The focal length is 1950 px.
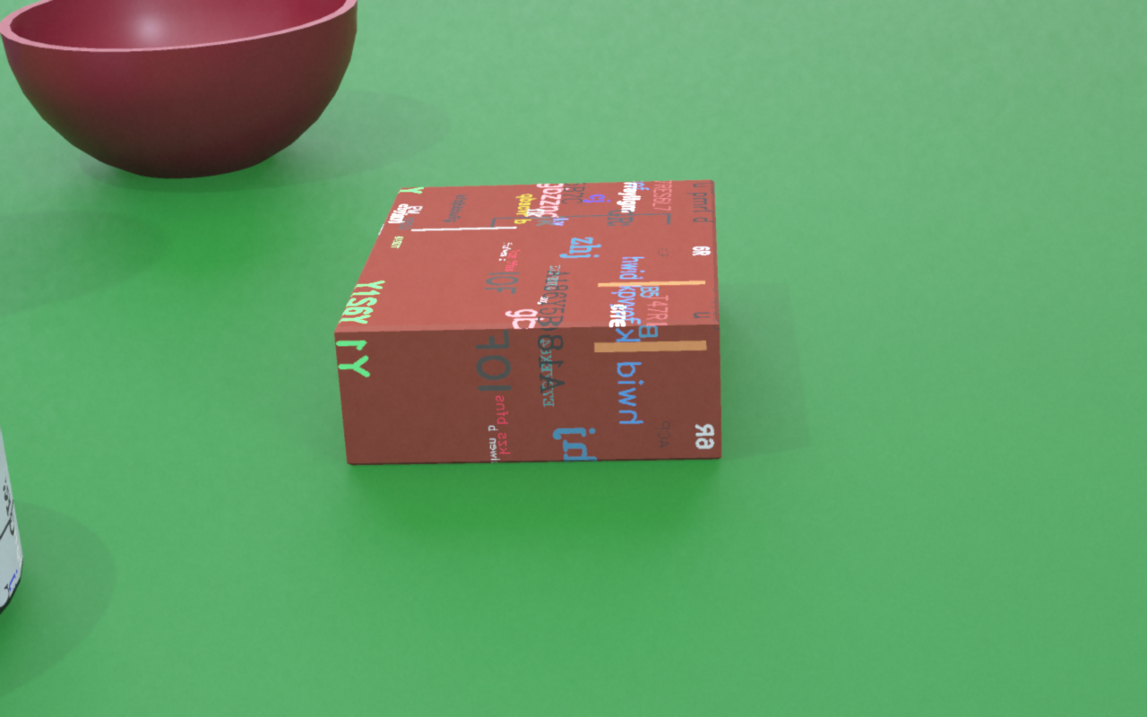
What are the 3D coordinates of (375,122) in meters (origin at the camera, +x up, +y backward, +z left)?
(0.073, -0.599, 0.061)

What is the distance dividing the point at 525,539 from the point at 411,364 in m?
0.04

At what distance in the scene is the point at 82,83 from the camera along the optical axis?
517mm

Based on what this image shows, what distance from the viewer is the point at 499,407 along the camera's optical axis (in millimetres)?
363

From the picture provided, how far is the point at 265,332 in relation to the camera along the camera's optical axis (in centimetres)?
43.7

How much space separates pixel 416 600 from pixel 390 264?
91 millimetres

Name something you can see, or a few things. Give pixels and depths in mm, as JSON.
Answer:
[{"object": "box", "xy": [536, 327], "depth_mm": 357}]

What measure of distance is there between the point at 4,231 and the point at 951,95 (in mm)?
283

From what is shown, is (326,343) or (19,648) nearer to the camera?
(19,648)

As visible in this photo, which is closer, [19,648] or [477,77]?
[19,648]

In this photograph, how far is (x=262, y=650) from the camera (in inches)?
12.15

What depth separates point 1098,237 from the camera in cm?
47.1

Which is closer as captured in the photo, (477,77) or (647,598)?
(647,598)

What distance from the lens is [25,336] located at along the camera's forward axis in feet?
1.45

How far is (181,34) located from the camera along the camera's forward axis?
1.975ft

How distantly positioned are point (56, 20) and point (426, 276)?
0.25m

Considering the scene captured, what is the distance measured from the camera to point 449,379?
362mm

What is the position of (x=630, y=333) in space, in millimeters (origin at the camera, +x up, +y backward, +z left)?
(5, -356, -10)
